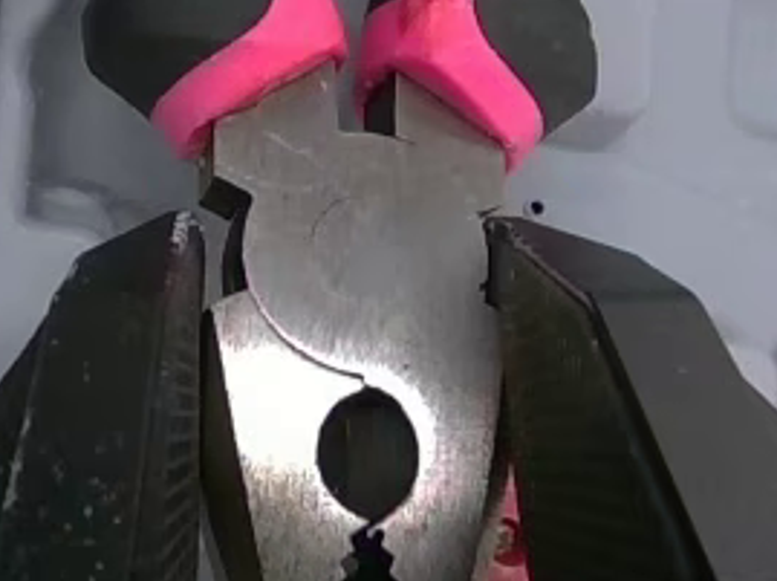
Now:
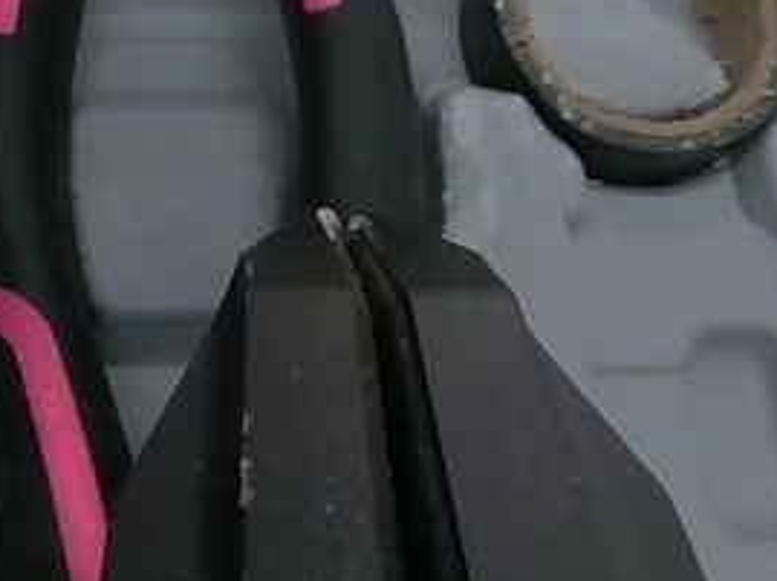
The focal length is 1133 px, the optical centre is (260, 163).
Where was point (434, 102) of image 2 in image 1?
out of view
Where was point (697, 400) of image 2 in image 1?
[741, 8]
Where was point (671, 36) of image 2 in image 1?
out of view
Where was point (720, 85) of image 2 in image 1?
out of view
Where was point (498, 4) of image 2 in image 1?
out of view
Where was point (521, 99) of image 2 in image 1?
out of view
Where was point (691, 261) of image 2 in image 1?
out of view
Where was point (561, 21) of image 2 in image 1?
out of view
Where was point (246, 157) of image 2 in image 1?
out of view
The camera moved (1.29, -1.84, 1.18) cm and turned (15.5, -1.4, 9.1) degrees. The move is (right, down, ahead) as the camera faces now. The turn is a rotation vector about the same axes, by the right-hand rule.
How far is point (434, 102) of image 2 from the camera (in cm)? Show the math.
Match in image 1: out of view, so can't triangulate
Estimated depth ≈ 13.6 cm
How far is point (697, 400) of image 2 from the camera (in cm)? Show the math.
Match in image 1: (741, 8)
Lens distortion: small
With the camera's turn undone = (741, 8) rotated by (-15.5, 1.4, -9.1) degrees = (763, 238)
Shift in y = 238 − 400 = -162 px
Pixels from centre = 238 − 163 = 75 px
Depth = (focal length × move down − pixels from centre × move ahead) / shift = (1133 × (-1.84) − 75 × 1.18) / (-162) = (-2084.72 − 88.5) / (-162) = -2173.22 / (-162) = 13.4 cm
